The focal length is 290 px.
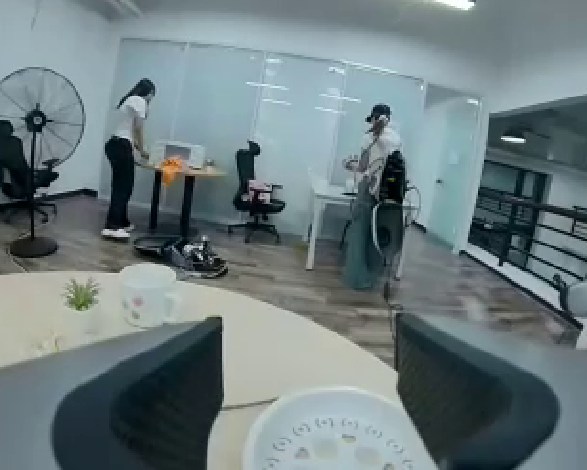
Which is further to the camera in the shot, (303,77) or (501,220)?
(501,220)

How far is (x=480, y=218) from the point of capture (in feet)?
12.851

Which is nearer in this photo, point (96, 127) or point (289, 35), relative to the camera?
point (289, 35)

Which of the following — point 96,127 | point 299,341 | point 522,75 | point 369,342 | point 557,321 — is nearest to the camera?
point 299,341

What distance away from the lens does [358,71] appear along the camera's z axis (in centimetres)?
326.2

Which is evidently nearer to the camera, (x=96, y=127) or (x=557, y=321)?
(x=557, y=321)

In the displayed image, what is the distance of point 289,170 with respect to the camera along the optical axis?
3615mm

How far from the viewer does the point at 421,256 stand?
11.498ft

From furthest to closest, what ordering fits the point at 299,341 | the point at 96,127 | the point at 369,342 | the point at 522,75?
the point at 96,127 > the point at 522,75 > the point at 369,342 > the point at 299,341

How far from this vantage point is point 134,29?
3.159 m

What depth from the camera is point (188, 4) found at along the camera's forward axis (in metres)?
3.047

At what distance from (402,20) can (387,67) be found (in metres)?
0.753

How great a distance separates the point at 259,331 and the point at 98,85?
4377mm

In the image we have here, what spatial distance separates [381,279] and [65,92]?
3210mm

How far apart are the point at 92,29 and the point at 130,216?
8.468ft

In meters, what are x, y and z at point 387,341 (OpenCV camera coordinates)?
(0.589, 0.697, 1.800)

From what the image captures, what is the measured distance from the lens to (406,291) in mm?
2554

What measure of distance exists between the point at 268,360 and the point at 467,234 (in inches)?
163.73

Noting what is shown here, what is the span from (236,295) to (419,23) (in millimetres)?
4198

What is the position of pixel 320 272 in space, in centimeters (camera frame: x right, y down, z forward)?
(25.0, 35.6, 274.4)

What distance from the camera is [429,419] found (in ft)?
0.258

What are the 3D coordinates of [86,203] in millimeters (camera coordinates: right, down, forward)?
(-2752, -322, 3402)

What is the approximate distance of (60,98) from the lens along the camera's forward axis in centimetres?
176.5
